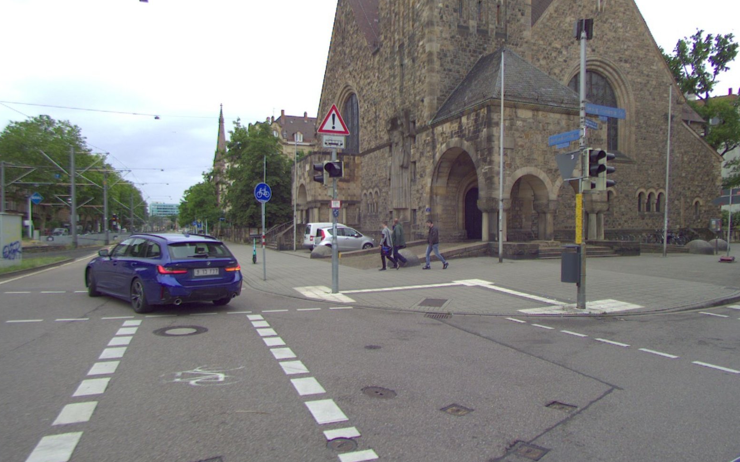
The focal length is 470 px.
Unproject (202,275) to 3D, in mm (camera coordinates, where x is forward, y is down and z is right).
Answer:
(8479, 784, -3035)

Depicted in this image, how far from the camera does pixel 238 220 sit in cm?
4641

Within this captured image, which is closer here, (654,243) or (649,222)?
(654,243)

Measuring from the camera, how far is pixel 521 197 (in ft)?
91.6

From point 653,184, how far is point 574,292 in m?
28.5

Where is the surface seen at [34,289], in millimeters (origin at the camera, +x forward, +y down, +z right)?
(11342, 1367, -8140)

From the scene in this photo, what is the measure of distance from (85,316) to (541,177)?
19.0m

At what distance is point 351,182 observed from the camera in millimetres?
34822

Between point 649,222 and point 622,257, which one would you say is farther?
point 649,222

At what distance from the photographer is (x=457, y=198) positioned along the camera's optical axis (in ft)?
85.8

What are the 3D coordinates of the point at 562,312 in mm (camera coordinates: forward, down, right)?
(9239, 1546, 3765)

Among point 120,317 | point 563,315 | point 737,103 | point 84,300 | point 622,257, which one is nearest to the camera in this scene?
point 120,317

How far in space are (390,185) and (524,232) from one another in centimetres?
847

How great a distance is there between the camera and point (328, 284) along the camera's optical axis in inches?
512

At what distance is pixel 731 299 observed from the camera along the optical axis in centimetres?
1027

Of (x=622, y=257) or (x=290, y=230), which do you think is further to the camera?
(x=290, y=230)

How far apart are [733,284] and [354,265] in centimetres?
1199

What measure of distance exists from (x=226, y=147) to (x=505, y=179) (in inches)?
1589

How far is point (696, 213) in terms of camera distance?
38.0m

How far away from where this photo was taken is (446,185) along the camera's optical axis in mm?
25852

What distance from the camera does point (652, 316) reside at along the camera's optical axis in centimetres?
884

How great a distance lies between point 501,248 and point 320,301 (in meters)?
9.70

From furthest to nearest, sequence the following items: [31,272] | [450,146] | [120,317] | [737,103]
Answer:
[737,103] → [450,146] → [31,272] → [120,317]
